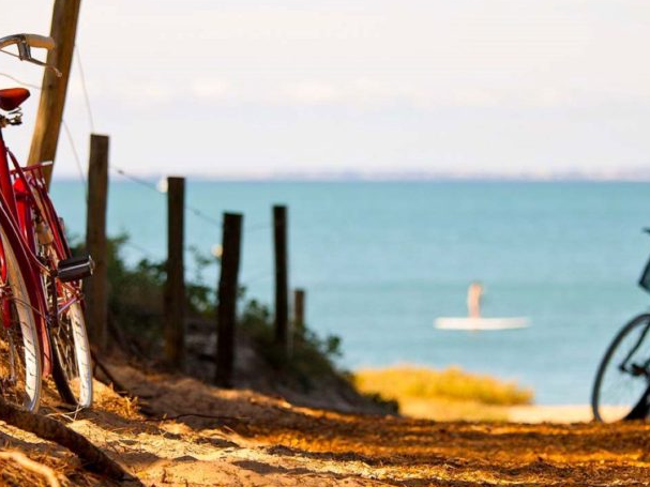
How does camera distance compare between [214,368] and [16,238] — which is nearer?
[16,238]

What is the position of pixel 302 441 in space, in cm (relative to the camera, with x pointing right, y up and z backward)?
(-12, -109, -1413)

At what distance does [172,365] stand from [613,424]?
468 cm

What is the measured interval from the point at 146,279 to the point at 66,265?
19.8 meters

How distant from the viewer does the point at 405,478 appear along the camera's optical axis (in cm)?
1058

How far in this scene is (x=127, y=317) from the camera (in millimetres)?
28725

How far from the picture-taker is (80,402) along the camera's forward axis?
12309mm

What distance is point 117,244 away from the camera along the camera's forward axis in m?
34.1

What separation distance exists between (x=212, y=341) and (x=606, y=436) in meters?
12.4

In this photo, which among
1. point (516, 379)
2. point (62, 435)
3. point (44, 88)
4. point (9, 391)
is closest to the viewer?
point (62, 435)

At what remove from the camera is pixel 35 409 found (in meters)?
10.6

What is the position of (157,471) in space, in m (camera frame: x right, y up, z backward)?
(-0.64, -0.87, -9.81)

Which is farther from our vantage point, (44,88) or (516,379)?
(516,379)

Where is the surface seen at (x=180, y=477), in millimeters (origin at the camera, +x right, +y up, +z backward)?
(-537, -871, -9585)

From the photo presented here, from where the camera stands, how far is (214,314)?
32.2m

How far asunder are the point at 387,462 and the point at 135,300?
18.7 meters

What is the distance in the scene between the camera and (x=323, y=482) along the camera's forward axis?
9.82 meters

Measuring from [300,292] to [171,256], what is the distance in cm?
1883

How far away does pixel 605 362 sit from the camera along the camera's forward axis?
2205 cm

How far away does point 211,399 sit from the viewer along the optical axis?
18026 millimetres

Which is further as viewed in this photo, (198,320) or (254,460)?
(198,320)

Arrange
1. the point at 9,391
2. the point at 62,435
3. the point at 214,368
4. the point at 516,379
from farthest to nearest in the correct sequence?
1. the point at 516,379
2. the point at 214,368
3. the point at 9,391
4. the point at 62,435

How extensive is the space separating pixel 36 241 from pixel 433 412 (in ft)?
89.7
